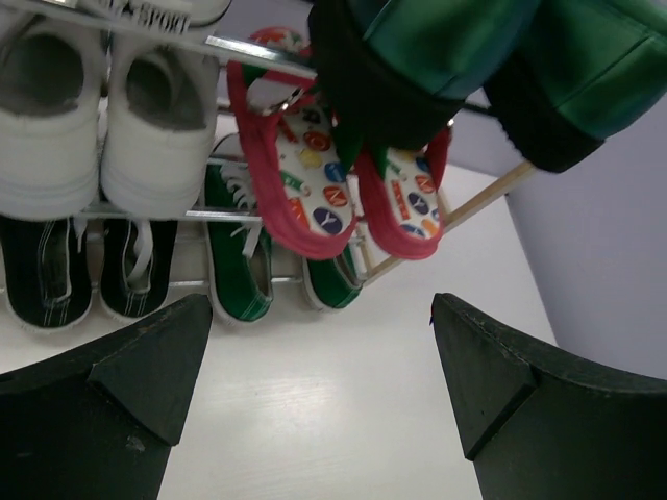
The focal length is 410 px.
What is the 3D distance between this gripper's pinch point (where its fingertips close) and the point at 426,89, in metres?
0.105

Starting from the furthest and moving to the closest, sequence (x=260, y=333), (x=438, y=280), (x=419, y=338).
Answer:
(x=438, y=280) → (x=419, y=338) → (x=260, y=333)

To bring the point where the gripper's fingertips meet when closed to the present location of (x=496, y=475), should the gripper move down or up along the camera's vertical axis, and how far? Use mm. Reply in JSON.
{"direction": "down", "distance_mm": 34}

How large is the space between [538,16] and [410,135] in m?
0.145

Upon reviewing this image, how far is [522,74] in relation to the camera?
0.270 m

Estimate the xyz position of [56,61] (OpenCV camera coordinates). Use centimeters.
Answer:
(-16.1, -11.2, 23.3)

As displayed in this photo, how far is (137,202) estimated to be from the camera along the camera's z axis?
11.14 inches

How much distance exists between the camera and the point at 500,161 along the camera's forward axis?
894 millimetres

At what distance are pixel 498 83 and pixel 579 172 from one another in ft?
2.176

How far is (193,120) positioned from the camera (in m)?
0.265

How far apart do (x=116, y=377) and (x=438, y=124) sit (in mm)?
173

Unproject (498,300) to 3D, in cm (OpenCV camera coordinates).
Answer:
(30.5, 8.4, 76.4)

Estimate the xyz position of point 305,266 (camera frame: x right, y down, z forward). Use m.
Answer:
(-0.039, 0.013, 0.526)

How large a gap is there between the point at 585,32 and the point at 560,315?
2.334ft

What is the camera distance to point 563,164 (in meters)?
0.283

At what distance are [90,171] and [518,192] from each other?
2.955ft

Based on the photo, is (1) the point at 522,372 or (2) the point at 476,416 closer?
(1) the point at 522,372

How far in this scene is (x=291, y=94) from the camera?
0.323m

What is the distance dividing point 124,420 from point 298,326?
45.3 cm

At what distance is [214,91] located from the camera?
29.8cm

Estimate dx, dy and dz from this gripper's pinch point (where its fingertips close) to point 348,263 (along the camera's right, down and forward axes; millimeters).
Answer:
(21, -8, 353)

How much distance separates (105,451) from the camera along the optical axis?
0.082m

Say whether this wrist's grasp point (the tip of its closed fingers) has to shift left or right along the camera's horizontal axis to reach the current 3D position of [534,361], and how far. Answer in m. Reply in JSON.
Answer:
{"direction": "right", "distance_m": 0.046}

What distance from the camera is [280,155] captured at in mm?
342

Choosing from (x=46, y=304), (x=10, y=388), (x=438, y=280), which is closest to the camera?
(x=10, y=388)

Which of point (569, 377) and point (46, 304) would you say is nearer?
point (569, 377)

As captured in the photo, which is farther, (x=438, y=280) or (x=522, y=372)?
(x=438, y=280)
